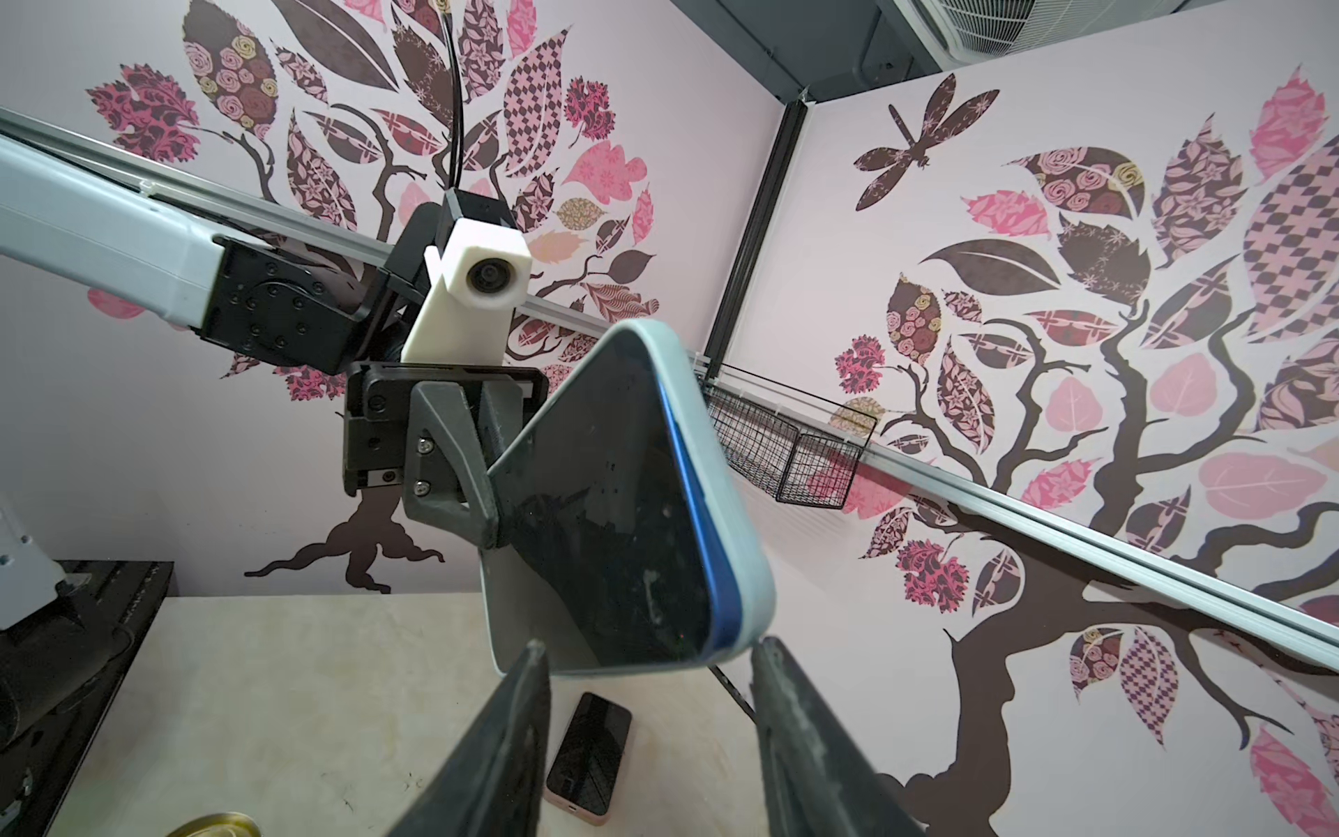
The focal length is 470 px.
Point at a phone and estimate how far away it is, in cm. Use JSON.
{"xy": [583, 774], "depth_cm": 51.0}
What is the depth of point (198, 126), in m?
0.510
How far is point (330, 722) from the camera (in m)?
0.476
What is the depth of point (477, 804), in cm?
6.1
